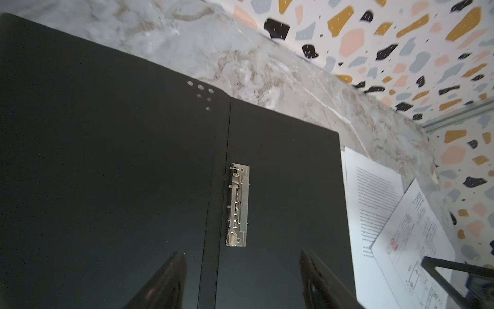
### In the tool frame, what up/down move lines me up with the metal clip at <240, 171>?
down by 3.1 cm

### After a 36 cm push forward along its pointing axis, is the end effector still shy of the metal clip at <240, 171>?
no

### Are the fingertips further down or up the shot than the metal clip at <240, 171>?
down

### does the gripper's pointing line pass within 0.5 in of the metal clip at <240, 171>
no

